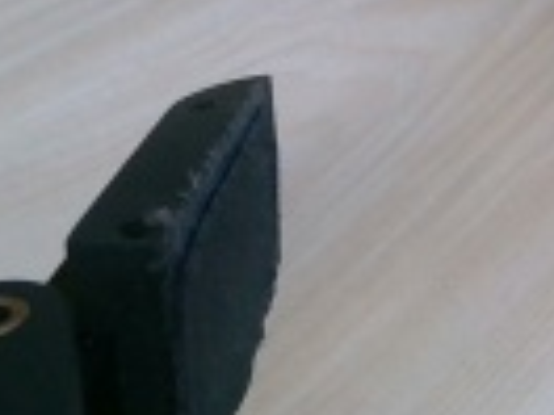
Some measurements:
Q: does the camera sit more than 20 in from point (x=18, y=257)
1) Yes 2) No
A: 2
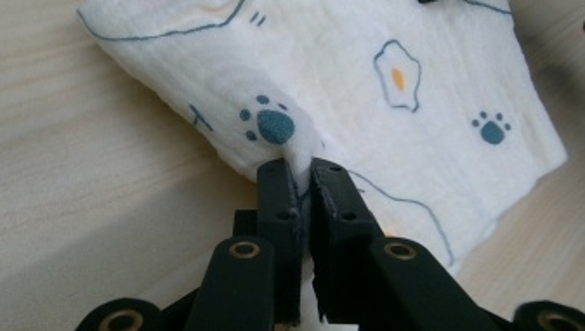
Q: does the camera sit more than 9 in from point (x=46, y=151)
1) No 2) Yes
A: 1
